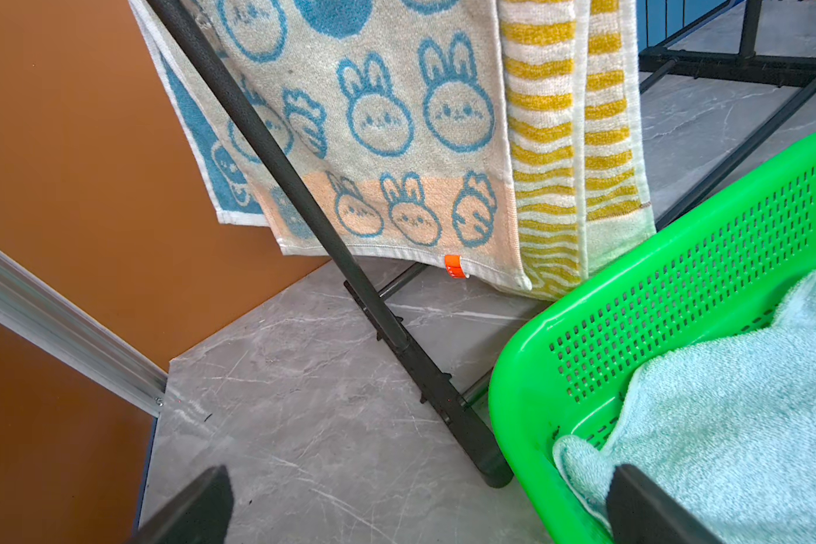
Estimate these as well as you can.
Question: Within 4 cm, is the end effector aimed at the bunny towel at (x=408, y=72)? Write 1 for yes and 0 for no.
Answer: 0

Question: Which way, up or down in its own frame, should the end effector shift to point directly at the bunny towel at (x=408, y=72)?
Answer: up

